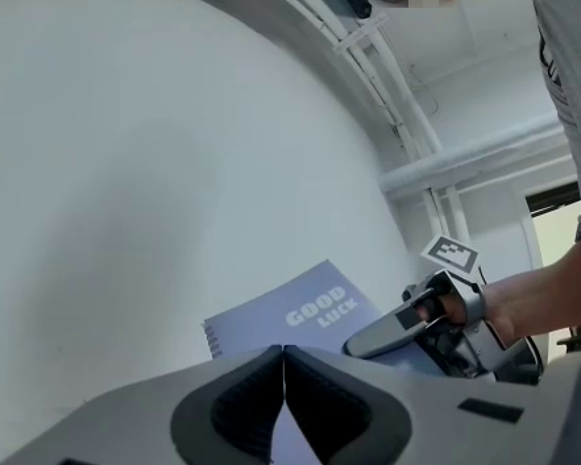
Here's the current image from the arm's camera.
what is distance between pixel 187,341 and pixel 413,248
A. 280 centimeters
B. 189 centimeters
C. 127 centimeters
B
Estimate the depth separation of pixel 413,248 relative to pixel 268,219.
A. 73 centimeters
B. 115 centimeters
B
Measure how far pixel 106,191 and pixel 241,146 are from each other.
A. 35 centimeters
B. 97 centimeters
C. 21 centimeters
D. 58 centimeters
A
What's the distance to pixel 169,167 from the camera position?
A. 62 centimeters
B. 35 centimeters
B
